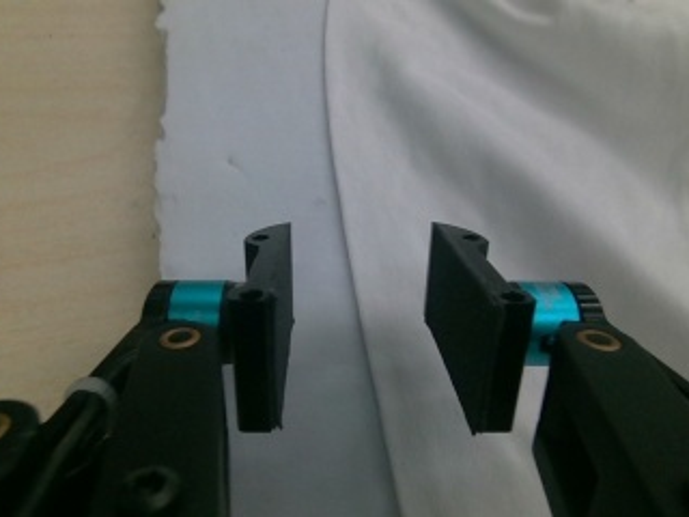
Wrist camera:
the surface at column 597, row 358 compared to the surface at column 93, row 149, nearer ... the surface at column 597, row 358
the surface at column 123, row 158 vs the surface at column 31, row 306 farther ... the surface at column 123, row 158
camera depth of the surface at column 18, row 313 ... 0.14 m
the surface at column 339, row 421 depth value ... 0.13 m
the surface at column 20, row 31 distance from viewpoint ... 0.21 m
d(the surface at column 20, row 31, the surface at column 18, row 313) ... 0.15 m
